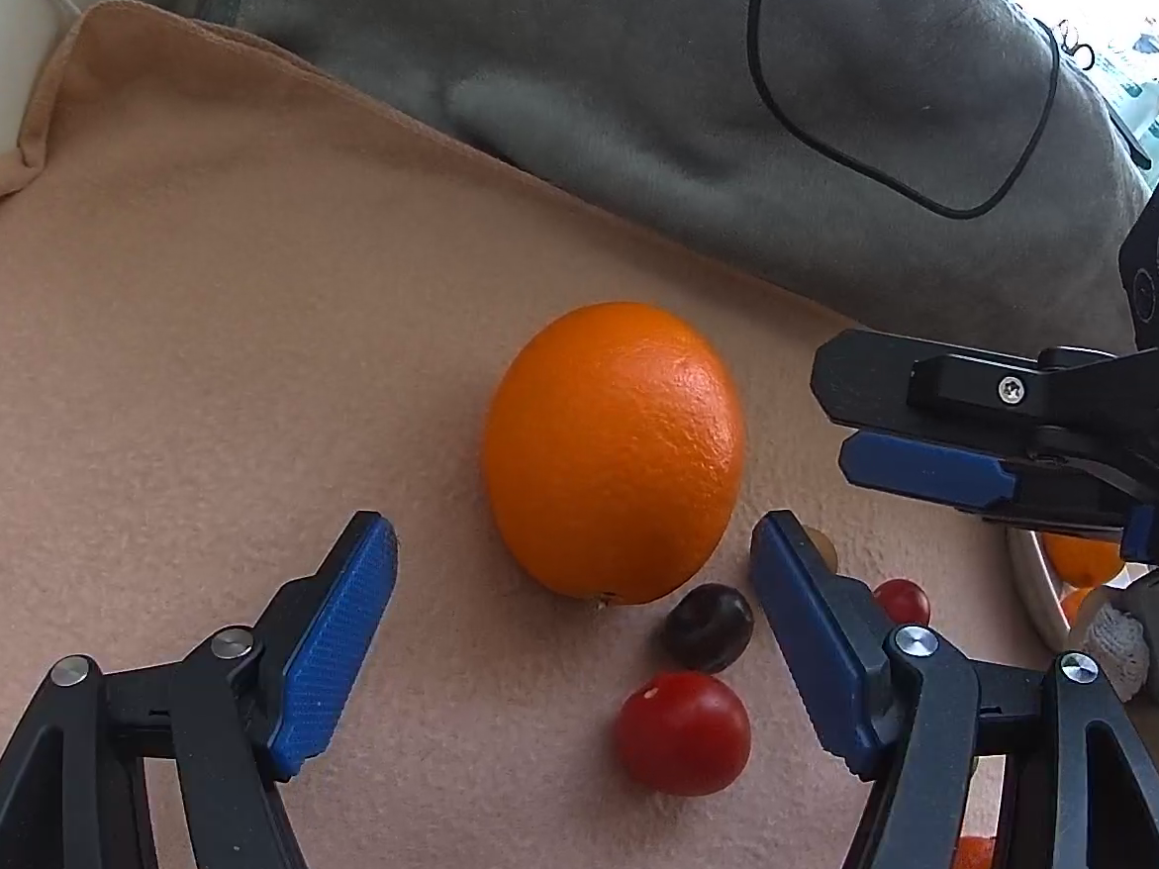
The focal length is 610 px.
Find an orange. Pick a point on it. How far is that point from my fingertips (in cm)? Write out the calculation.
Where the fingertips would meet: pixel (572, 518), depth ≈ 13.1 cm
Orange: pixel (616, 428), depth ≈ 12.3 cm
Forward = object depth − fingertip depth = 12.3 − 13.1 = -0.8 cm
Right of the fingertips ≈ 0.9 cm
Down from the fingertips ≈ -2.1 cm
Total distance = √(forward² + right² + down²) = √((-0.8)² + 0.9² + (-2.1)²) = 2.4 cm
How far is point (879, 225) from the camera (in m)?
0.235
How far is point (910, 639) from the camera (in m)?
0.070
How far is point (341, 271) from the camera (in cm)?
17.8
